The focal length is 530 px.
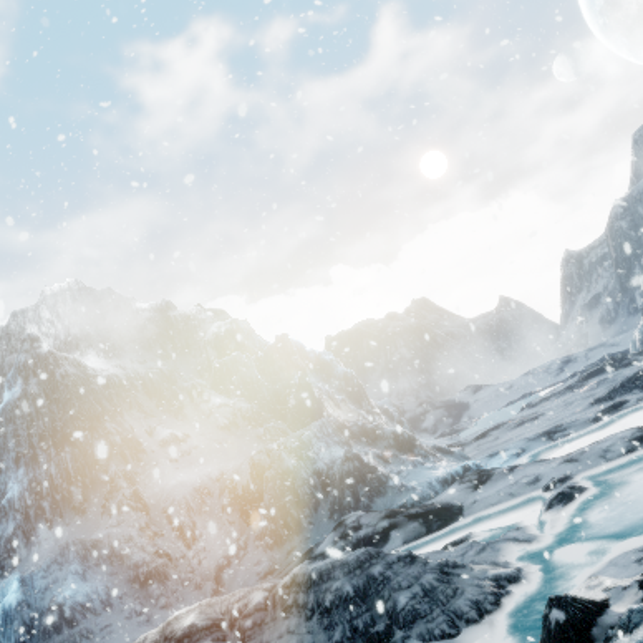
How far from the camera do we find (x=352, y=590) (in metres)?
10.2

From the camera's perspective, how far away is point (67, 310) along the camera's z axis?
4903 cm

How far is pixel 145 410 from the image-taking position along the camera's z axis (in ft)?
129

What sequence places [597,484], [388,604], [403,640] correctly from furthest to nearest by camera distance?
1. [597,484]
2. [388,604]
3. [403,640]

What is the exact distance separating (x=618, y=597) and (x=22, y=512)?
31.8m

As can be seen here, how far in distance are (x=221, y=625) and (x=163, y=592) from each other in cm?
1126

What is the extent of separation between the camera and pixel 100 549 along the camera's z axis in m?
22.9

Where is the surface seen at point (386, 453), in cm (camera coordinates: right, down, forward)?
(325, 658, 2661)

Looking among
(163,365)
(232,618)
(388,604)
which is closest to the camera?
(388,604)

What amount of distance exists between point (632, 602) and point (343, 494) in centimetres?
1721

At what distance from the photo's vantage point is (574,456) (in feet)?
54.5

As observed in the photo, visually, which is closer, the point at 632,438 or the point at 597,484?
the point at 597,484

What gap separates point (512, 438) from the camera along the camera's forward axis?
1154 inches

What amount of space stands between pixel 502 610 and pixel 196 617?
23.3 ft

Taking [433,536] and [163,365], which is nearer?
[433,536]

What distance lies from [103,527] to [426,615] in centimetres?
2120

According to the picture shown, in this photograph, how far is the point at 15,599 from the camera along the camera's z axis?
20840 millimetres

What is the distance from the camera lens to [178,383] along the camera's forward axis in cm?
4456

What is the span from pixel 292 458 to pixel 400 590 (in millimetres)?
16852

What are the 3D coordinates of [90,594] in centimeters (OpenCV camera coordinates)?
(-899, 1059, 2091)

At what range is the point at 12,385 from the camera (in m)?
36.0

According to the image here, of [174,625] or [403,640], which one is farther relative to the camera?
[174,625]

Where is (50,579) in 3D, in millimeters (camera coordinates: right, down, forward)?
(-10883, 10342, 21607)
